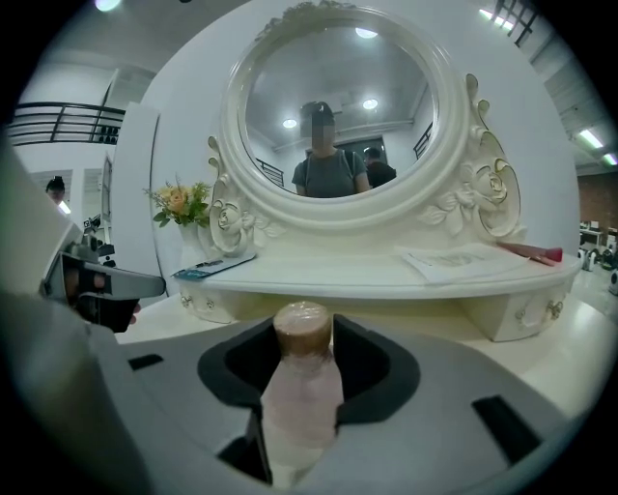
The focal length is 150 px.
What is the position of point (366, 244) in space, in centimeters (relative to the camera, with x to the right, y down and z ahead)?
(8.9, -0.3, 21.9)

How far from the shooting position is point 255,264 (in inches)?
9.76

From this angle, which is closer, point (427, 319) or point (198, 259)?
point (427, 319)

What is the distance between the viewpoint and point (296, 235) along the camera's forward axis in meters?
0.260

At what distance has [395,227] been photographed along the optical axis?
19.8 cm

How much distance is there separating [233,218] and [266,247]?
96 millimetres

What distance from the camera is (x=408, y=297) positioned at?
104 millimetres

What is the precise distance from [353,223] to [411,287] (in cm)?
12.9

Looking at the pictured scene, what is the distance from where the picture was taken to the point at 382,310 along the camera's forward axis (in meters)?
0.203

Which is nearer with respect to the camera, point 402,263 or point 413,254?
point 402,263

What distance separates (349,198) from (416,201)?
0.326ft

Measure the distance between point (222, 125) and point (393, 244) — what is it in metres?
0.454

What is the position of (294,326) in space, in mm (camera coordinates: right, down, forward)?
(-9, 48, 81)

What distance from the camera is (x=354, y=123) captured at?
0.705ft

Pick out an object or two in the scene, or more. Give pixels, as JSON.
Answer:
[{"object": "small container", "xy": [301, 391]}]

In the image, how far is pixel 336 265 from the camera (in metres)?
0.200

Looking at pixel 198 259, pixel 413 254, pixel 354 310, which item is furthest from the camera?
pixel 198 259

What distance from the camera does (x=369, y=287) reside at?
12.2cm
